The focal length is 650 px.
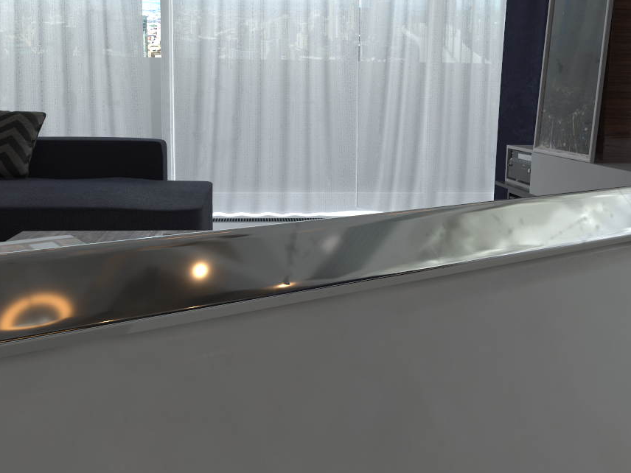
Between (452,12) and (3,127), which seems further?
(452,12)

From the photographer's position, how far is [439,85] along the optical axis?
3965mm

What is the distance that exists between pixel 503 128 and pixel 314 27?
4.41 ft

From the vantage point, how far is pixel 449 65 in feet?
13.1

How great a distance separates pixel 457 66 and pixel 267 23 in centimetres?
120

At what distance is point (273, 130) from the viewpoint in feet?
13.0

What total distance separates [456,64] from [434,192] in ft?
2.66

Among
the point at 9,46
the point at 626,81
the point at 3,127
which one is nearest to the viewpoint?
the point at 626,81

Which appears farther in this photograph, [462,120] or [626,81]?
[462,120]

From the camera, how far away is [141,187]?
2927 millimetres

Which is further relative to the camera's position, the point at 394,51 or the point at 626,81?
the point at 394,51

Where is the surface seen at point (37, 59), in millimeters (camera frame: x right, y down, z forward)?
(-1647, -1047, 3776)

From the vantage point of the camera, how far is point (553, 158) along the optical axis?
268 centimetres

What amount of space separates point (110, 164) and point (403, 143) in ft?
5.86

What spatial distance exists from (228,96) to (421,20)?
49.6 inches

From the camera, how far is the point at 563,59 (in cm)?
264

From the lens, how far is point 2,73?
3775 mm

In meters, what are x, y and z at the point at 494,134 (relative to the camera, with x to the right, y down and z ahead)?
(1.14, -0.65, 4.11)

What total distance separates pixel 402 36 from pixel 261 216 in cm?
140

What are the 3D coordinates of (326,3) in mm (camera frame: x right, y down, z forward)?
(64, -1381, 3762)

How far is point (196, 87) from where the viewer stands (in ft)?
12.5

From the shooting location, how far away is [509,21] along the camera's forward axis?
3.91 meters

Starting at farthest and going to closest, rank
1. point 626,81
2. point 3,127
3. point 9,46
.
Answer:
point 9,46
point 3,127
point 626,81
